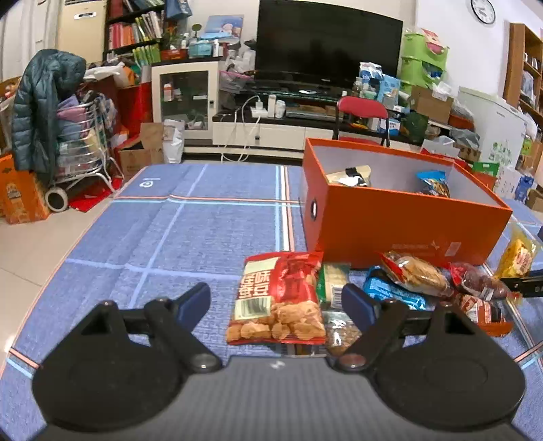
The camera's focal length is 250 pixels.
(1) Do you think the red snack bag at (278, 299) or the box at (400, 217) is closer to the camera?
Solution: The red snack bag is nearer the lens.
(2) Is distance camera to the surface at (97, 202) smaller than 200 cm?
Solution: Yes
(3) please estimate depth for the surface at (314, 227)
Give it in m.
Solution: Somewhere near 0.280 m.
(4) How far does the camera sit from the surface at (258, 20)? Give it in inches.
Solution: It's 51.5 in away.
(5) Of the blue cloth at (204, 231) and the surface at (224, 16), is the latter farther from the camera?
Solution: Yes
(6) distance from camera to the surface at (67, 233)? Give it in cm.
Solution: I'd estimate 87.3 cm.
